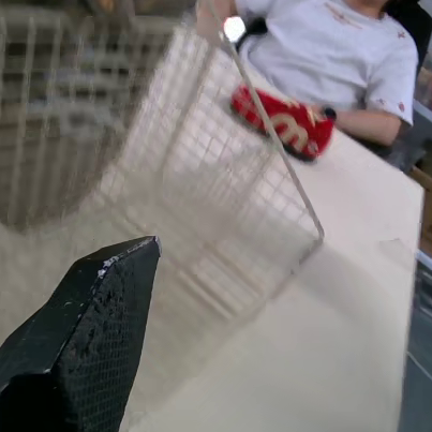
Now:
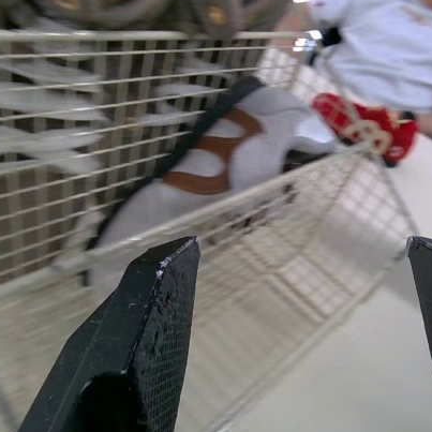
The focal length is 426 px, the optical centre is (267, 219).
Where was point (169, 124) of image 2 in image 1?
[60, 114]
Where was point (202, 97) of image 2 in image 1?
[98, 84]
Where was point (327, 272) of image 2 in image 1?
[239, 269]
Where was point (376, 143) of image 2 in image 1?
[294, 138]
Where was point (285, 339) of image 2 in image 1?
[192, 339]
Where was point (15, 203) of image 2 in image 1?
out of view
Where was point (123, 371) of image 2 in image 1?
on the gripper
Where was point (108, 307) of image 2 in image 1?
on the gripper
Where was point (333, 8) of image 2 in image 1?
out of view
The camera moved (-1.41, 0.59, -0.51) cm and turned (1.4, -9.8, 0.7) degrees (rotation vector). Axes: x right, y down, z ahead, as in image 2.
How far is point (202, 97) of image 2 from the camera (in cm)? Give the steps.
In image 1: (98, 84)
Lens distortion: small
Corrected for the turn = (98, 84) rotated by (-1.4, 9.8, -0.7) degrees = (177, 103)
Shift in x = 177 - 202 = -25 px
Pixels from centre = 177 - 267 = -90 px
Depth = (focal length · move right - pixels from centre · move ahead) / shift = (426 · (-1.41) - (-90) · (-0.51)) / (-25) = (-600.66 - 45.9) / (-25) = -646.56 / (-25) = 25.9 cm
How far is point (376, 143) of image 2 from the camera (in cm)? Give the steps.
In image 1: (294, 138)
Lens distortion: small
Corrected for the turn = (294, 138) rotated by (-1.4, 9.8, -0.7) degrees = (367, 146)
Shift in x = 367 - 376 = -9 px, too small to triangulate
Depth ≈ 61.1 cm
